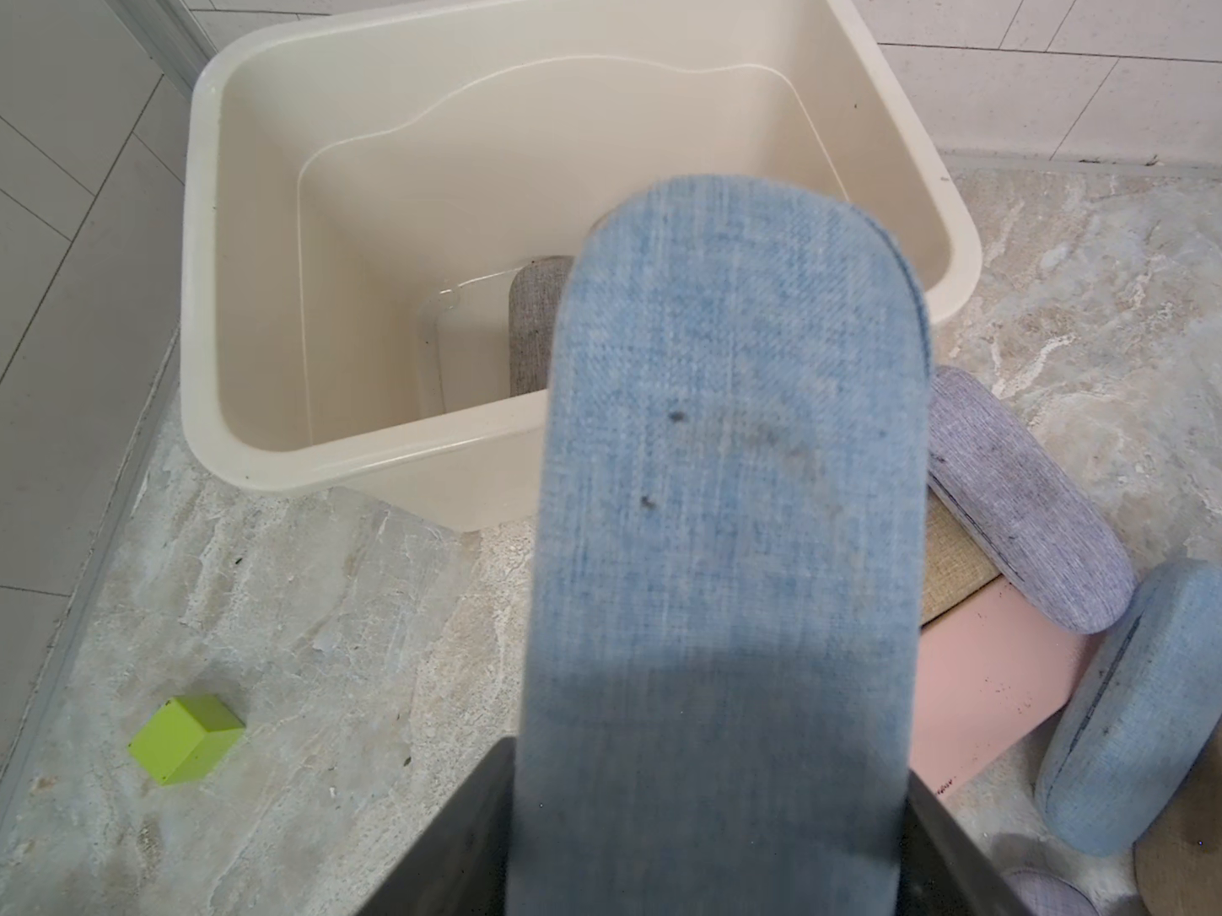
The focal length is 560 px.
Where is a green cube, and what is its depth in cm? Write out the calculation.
Position in the image: (188, 735)
Endpoints: (158, 710), (214, 766)
Span in the image = sqrt((214 - 158)^2 + (766 - 710)^2) = 79 px
True span: about 4.1 cm
Distance = focal length * true span / span in the image = 560 * 4.1 / 79 = 29.1 cm
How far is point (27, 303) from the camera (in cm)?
35.8
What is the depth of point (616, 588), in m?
0.073
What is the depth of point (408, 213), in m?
0.367
